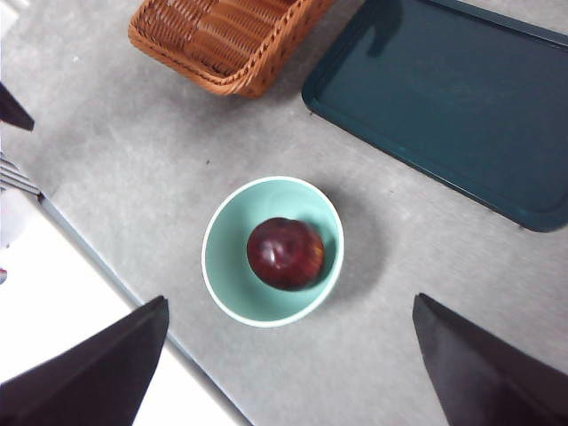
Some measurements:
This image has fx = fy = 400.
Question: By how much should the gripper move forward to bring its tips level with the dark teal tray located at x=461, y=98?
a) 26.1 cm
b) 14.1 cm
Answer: a) 26.1 cm

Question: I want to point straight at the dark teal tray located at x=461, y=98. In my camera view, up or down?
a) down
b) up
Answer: b) up

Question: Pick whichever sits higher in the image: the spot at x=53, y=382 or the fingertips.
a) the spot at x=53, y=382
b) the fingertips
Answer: b) the fingertips

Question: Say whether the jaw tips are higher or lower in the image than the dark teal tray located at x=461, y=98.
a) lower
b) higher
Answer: a) lower

